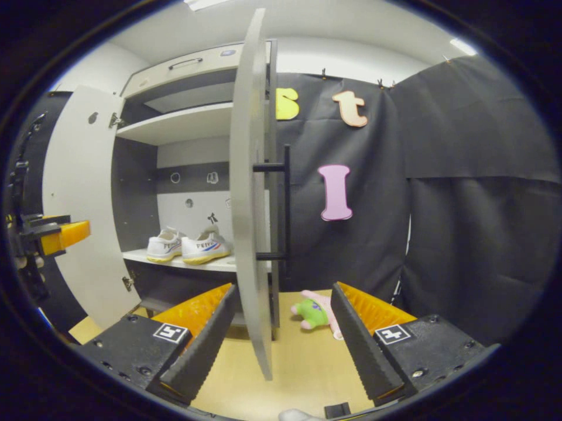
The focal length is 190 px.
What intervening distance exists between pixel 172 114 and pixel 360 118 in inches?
36.42

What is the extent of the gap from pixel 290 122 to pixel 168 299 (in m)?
1.035

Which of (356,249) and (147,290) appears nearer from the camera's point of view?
(147,290)

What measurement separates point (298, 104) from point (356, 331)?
1075 millimetres

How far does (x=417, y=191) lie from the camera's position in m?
0.795

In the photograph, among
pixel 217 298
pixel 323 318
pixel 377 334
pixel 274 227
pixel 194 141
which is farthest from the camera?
pixel 194 141

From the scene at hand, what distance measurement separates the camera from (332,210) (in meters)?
0.919

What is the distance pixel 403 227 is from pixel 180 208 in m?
1.138

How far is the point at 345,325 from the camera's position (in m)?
0.095

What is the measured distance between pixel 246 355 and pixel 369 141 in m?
1.174

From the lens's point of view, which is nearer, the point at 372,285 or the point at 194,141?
the point at 194,141

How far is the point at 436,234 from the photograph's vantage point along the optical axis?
2.208ft

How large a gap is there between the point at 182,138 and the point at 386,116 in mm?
1075

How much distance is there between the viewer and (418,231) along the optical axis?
2.645 ft

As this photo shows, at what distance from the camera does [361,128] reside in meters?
0.876

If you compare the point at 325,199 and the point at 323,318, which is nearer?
the point at 323,318

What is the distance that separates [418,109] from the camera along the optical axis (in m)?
0.632

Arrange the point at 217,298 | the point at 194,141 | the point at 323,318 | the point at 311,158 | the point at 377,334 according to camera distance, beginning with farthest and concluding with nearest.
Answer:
1. the point at 311,158
2. the point at 194,141
3. the point at 323,318
4. the point at 217,298
5. the point at 377,334

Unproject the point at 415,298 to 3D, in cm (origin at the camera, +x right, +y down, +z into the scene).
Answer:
(78.0, 57.2, 75.7)

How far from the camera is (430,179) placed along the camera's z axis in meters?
0.690

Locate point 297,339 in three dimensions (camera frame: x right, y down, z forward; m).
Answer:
(0.049, 0.462, 0.459)

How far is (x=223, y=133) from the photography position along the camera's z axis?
2.007ft

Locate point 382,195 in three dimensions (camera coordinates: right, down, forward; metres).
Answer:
(0.547, -0.094, 0.905)
